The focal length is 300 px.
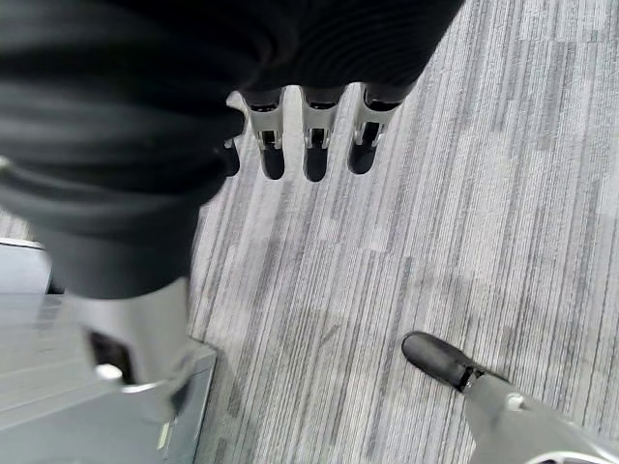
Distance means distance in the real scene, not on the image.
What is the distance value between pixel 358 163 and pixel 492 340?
53.2cm

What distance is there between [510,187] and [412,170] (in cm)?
17.5

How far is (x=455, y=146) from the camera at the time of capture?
23.97 inches

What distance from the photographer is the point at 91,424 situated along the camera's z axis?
1.201 ft

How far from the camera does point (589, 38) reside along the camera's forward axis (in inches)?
21.95

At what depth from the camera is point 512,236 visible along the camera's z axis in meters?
0.56

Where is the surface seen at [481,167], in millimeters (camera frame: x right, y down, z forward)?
(358, -151, 590)

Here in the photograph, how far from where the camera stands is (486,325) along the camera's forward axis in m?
0.56

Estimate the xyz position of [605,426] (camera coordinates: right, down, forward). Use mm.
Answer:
(505, 293, 483)

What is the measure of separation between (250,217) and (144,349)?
0.67 metres

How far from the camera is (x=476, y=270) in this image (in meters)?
0.57

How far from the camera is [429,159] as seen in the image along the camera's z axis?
620mm

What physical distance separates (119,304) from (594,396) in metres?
0.72

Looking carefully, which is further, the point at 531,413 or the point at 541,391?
the point at 541,391

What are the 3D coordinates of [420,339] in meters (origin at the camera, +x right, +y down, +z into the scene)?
(0.233, 0.173, 0.568)

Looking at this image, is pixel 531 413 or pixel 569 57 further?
pixel 569 57

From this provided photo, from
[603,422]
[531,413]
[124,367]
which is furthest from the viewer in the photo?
[603,422]

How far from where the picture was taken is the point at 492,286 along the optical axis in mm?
560

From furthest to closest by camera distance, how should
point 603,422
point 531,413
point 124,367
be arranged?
1. point 603,422
2. point 531,413
3. point 124,367

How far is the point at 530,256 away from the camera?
54.9 centimetres

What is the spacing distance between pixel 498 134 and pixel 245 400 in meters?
0.74

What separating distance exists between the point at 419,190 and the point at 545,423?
0.44 m

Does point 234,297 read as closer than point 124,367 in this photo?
No
